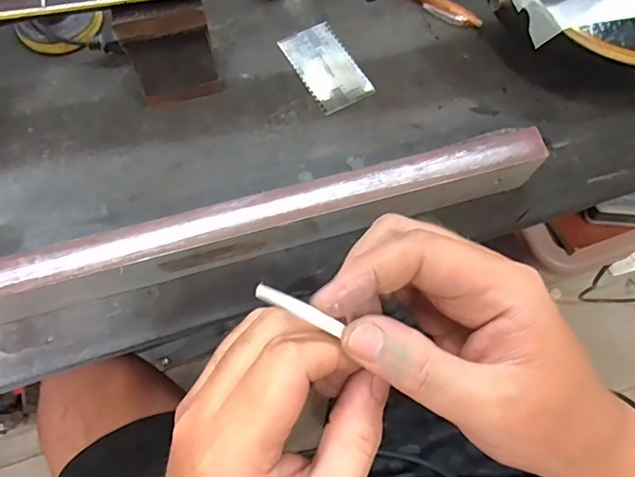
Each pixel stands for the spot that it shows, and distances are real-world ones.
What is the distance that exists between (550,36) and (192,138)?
27.9 centimetres

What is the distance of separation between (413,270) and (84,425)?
441 mm

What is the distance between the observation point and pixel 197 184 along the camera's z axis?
1.312ft

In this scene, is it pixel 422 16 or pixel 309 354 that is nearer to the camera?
pixel 309 354

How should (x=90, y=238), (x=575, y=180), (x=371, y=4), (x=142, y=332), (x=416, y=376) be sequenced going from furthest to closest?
(x=371, y=4) → (x=575, y=180) → (x=142, y=332) → (x=90, y=238) → (x=416, y=376)

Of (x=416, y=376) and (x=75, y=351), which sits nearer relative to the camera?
(x=416, y=376)

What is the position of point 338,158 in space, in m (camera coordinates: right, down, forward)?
(0.017, -0.066, 0.412)

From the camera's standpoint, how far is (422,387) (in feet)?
0.643

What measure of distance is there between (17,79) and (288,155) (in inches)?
9.61

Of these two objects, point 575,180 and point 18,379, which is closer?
point 18,379

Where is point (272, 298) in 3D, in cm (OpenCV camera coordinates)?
(-1.7, 2.3, 19.0)

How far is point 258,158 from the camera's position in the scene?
0.409m

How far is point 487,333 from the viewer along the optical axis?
8.27 inches

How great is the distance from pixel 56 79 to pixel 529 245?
2.224 ft

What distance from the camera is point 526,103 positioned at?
17.15 inches

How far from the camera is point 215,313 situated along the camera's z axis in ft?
1.186

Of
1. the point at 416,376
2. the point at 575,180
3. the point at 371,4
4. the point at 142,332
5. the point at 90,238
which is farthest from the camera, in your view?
the point at 371,4

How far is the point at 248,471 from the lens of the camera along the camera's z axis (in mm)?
187

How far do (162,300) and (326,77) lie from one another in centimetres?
23.4

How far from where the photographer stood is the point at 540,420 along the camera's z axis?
20.2cm

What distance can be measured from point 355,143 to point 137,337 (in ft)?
0.744

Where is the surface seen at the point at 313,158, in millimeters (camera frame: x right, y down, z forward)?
(-3, -66, 411)

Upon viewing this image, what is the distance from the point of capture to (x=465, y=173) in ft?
1.167
